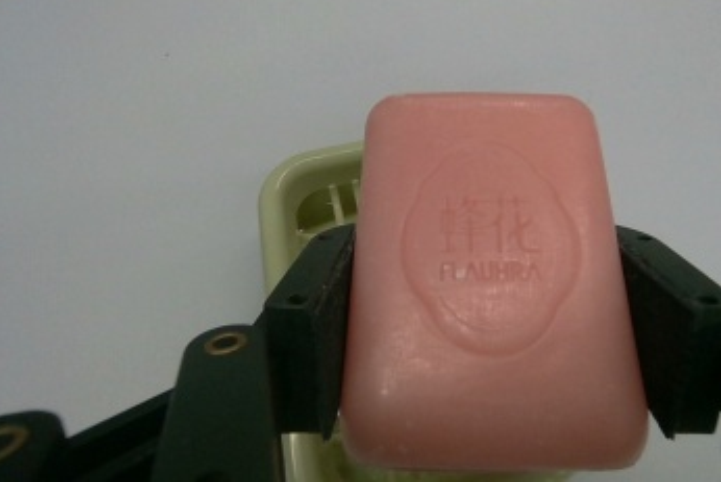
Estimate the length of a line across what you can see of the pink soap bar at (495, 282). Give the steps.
Actual span ~ 4.9 cm
Opposite edges: (353, 282), (622, 282)
Apparent span = 622 - 353 = 269 px
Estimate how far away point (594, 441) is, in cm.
7.2
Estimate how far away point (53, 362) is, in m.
0.155
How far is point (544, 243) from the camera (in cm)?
8.2
